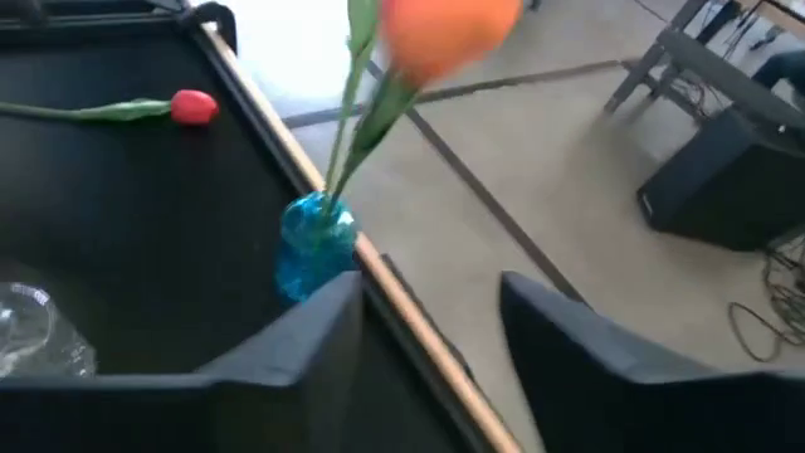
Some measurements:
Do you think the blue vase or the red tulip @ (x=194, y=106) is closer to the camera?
Going with the blue vase.
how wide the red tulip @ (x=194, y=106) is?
About 46 millimeters across.
